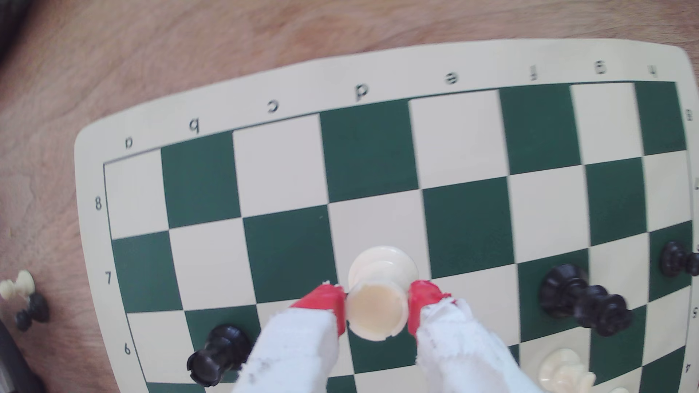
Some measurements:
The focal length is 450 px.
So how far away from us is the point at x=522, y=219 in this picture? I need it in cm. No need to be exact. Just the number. 18
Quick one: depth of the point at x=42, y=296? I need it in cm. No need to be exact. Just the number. 19
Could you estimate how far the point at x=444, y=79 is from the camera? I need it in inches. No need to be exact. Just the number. 7
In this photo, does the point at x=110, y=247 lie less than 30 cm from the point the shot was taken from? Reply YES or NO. YES
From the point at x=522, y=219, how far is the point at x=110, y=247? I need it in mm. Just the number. 192
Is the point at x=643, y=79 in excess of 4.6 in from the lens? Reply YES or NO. YES
